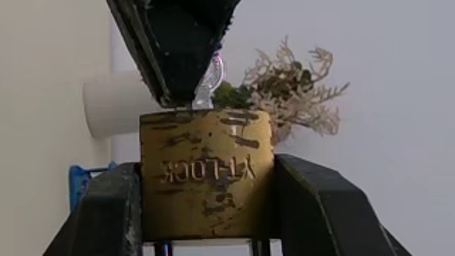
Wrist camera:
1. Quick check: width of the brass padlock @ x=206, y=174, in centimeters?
2.3 cm
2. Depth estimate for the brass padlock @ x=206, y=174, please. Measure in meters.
0.097 m
